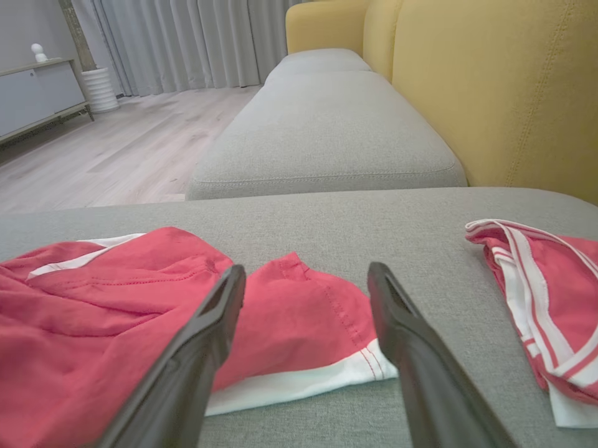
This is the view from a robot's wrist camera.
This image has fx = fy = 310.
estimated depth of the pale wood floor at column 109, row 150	194.2 cm
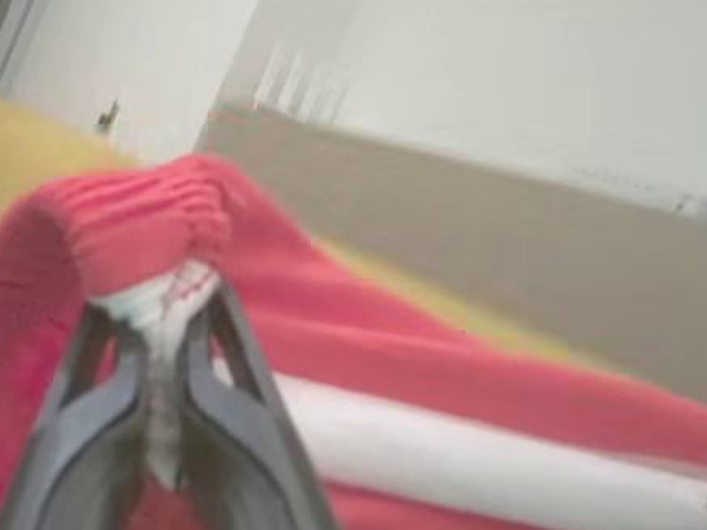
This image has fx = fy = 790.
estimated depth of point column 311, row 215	145.8 cm
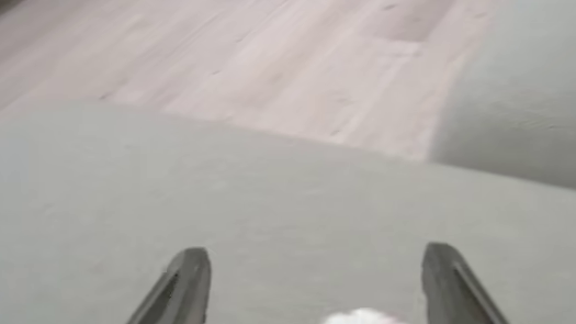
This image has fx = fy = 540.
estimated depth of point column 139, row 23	161.4 cm
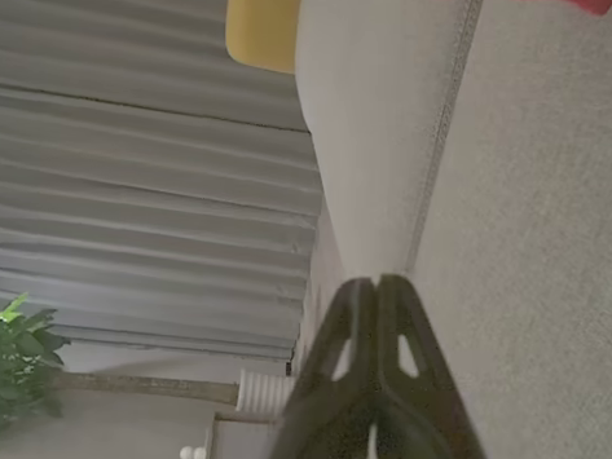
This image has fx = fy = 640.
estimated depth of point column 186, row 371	408.2 cm
